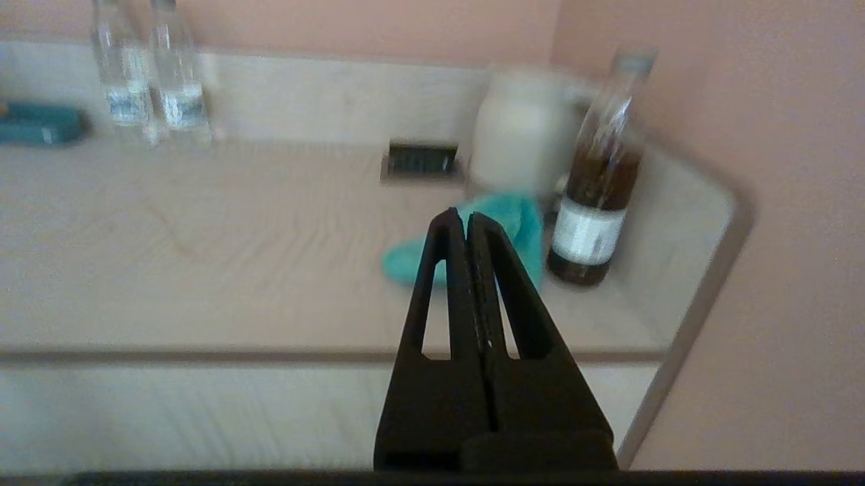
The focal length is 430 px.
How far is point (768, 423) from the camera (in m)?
0.32
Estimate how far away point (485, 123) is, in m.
0.55
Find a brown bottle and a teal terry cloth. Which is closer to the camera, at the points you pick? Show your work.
Brown bottle: pixel (602, 179), depth ≈ 39.3 cm
Teal terry cloth: pixel (511, 208), depth ≈ 46.6 cm
Depths: 39.3 < 46.6
Closer: brown bottle
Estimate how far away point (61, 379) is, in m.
0.36
